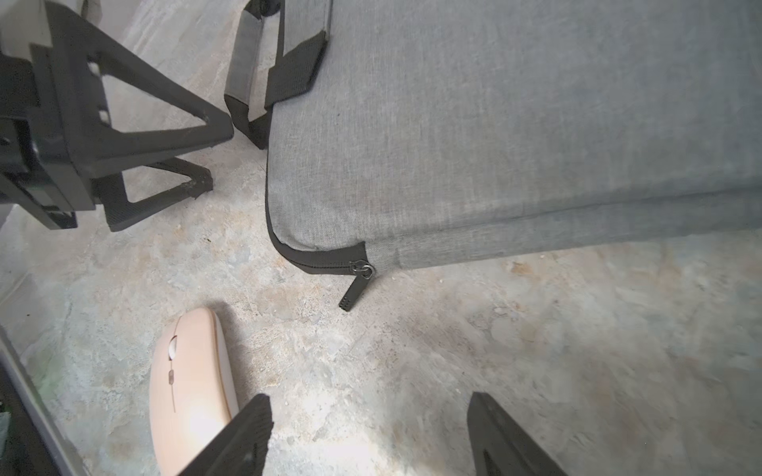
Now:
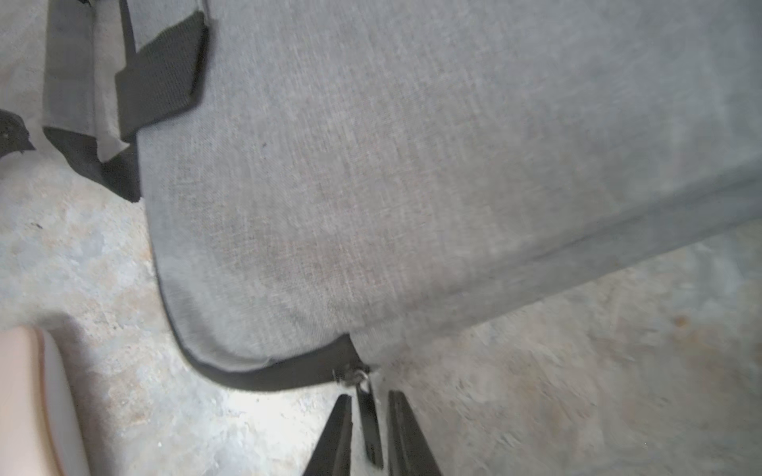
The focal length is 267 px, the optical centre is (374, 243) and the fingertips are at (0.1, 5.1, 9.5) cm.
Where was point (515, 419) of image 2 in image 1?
[588, 421]
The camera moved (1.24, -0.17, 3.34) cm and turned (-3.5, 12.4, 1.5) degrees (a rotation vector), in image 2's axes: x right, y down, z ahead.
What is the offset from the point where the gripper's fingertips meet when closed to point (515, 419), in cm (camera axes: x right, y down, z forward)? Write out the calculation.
Same point in image 1: (588, 421)
Lens distortion: small
Corrected for the turn = (588, 421) rotated by (3.5, -12.4, -1.5) degrees = (504, 374)
Shift in y = 374 - 419 = -45 px
Pixels from centre = 374 - 243 = 131 px
Depth = (focal length × move down - pixels from centre × move ahead) / shift = (267 × (-0.17) - 131 × 3.34) / (-45) = (-45.39 - 437.54) / (-45) = -482.93 / (-45) = 10.7 cm
Right of the camera ≈ 5.7 cm
Down from the camera ≈ 6.6 cm
From the fingertips = (right, down, depth) - fingertips = (5.7, 6.6, 10.7) - (0.1, 5.1, 9.5) = (5.6, 1.5, 1.2) cm
If I closed now, would that point be between the fingertips? no
